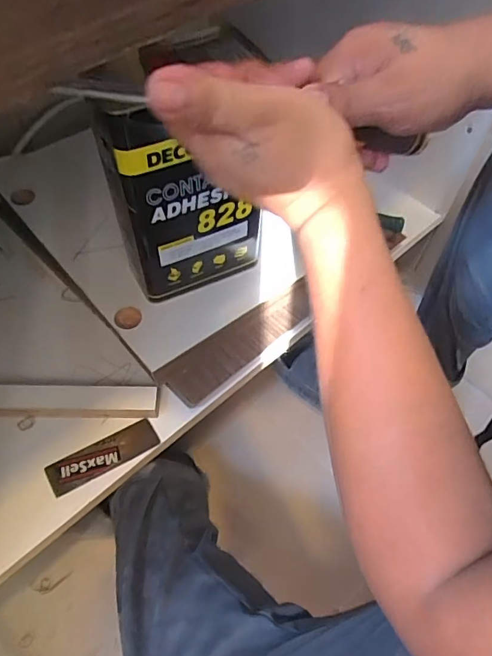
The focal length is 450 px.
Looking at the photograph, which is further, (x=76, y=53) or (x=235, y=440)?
(x=235, y=440)

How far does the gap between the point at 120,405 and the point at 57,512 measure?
0.141 metres

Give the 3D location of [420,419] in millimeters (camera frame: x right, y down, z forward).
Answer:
(93, 50, 235)

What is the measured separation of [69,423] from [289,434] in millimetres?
317

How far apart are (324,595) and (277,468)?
188 millimetres

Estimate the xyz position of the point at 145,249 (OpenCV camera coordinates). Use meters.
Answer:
(-0.114, -0.083, 0.541)

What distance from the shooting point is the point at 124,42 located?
0.804ft

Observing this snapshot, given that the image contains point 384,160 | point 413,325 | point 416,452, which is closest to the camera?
point 416,452

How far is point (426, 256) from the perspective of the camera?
0.883m

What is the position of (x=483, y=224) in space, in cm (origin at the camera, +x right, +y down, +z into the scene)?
(25.4, -10.3, 51.2)

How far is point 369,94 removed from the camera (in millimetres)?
293

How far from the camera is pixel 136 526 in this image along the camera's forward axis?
469 mm

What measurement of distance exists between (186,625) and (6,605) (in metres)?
0.358

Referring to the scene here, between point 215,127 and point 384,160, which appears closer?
point 215,127

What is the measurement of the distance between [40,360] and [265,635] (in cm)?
45.4

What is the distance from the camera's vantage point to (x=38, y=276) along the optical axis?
2.240 feet

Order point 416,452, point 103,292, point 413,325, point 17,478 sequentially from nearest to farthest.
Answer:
point 416,452 → point 413,325 → point 17,478 → point 103,292

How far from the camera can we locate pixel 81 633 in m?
0.515

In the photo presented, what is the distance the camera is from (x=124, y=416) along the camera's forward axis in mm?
549

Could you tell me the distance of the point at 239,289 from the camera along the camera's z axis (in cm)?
64.2

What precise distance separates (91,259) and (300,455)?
0.414m

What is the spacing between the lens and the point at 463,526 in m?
0.206

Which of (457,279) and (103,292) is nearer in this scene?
(457,279)
